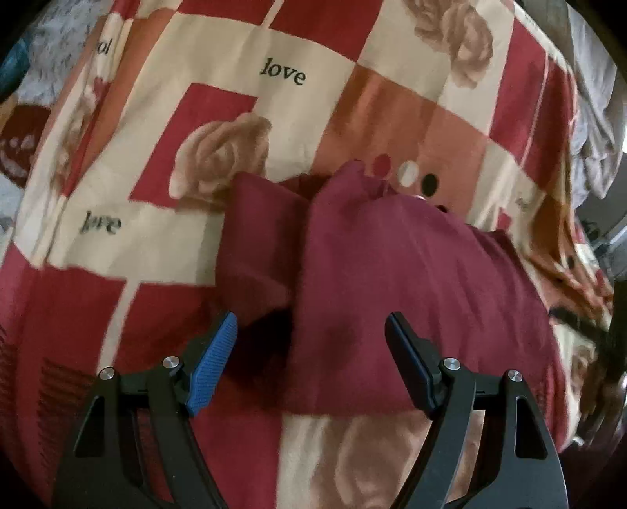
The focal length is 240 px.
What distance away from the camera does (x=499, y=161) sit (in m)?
0.297

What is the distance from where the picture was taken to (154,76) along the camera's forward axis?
179 mm

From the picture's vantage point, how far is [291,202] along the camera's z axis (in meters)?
0.203

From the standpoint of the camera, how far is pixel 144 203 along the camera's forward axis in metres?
0.187

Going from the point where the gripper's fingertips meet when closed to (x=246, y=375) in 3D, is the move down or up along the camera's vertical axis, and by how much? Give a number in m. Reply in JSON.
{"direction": "down", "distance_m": 0.039}

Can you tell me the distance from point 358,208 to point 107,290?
0.226 m

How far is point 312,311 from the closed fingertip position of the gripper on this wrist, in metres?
0.008

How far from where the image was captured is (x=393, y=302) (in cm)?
16.3

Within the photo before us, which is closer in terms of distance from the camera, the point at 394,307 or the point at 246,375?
the point at 246,375

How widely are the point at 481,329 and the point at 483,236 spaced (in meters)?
0.162

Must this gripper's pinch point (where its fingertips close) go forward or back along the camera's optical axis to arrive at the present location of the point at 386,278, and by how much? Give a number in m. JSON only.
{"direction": "forward", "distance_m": 0.042}

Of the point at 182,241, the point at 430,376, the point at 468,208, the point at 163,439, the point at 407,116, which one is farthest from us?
the point at 468,208

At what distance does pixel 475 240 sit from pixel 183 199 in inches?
13.75

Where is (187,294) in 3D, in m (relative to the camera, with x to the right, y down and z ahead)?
(-0.087, 0.027, 0.155)

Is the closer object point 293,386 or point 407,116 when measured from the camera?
point 293,386

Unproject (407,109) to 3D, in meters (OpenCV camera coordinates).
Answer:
(0.130, -0.196, 0.261)

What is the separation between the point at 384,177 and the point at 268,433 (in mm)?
307

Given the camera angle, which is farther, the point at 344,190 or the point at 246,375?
the point at 344,190

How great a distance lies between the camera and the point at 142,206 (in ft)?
0.607

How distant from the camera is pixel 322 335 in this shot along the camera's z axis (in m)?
0.134

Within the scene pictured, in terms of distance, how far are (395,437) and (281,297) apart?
0.436ft

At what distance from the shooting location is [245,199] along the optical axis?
18.9cm

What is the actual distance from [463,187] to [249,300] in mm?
351

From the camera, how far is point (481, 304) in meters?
0.196

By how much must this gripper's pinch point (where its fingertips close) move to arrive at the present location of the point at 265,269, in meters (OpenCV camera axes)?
(-0.028, -0.026, 0.022)

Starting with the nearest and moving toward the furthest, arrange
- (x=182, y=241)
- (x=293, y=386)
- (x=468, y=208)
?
1. (x=293, y=386)
2. (x=182, y=241)
3. (x=468, y=208)

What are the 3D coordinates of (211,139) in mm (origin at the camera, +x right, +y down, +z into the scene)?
(-107, -127, 225)
